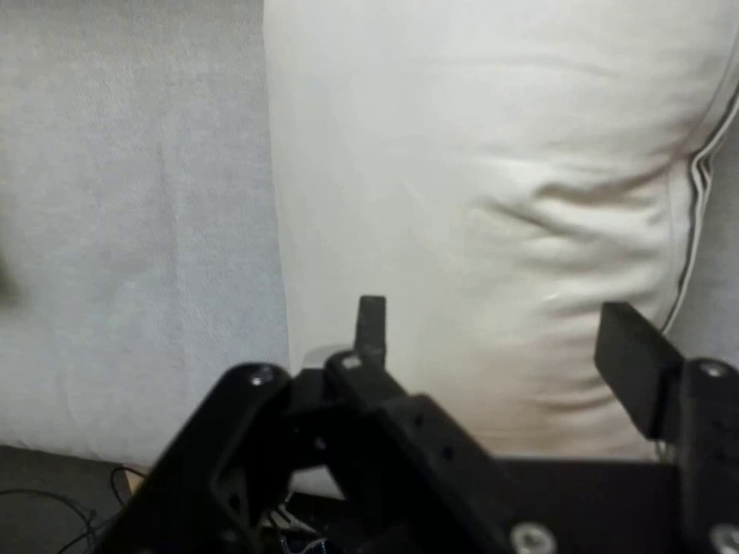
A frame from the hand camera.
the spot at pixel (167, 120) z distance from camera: 43.2 cm
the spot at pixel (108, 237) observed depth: 48.7 cm
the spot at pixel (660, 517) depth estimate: 8.2 cm
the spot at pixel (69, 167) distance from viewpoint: 46.8 cm
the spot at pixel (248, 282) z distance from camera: 47.4 cm
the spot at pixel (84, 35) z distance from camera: 42.0 cm
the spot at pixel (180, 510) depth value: 8.2 cm
